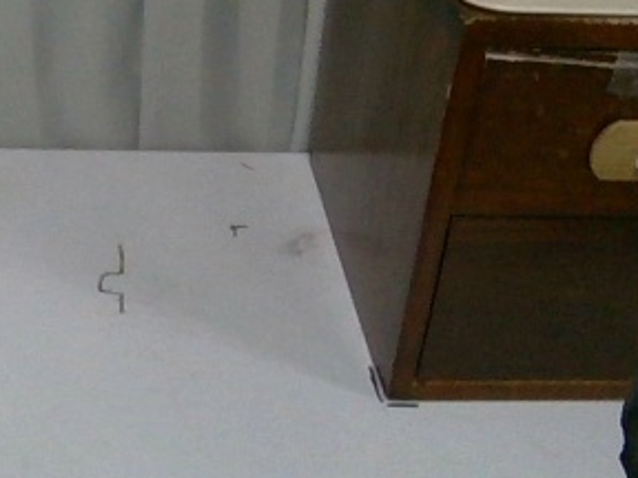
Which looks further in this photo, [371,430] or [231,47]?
[231,47]

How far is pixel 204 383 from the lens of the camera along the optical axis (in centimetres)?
48.0

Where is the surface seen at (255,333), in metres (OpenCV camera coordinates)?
(-0.038, 0.055, 0.521)

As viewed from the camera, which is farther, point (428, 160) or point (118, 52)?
point (118, 52)

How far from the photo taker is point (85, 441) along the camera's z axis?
1.429 feet

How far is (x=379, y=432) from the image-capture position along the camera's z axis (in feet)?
1.521

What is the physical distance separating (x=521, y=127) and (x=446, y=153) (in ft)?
0.116

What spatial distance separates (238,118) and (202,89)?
0.126ft

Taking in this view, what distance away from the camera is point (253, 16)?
63.7cm

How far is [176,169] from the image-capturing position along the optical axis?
0.676 m

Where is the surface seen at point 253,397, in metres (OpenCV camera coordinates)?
(-0.036, 0.084, 0.476)

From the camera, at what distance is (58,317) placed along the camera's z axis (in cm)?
51.4

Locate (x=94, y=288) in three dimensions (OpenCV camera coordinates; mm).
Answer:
(-140, 31, 541)

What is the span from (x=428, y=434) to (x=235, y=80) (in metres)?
0.316

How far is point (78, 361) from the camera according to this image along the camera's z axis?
483 millimetres

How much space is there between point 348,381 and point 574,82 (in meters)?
0.194

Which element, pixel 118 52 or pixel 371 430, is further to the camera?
pixel 118 52

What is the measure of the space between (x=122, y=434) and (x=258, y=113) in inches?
12.46

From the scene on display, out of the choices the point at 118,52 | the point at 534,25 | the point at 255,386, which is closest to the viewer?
the point at 534,25

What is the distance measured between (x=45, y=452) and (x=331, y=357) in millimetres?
167

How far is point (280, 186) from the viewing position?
673 mm

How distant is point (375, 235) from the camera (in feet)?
1.656

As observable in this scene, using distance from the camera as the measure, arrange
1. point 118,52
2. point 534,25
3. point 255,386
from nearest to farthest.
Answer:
point 534,25 < point 255,386 < point 118,52
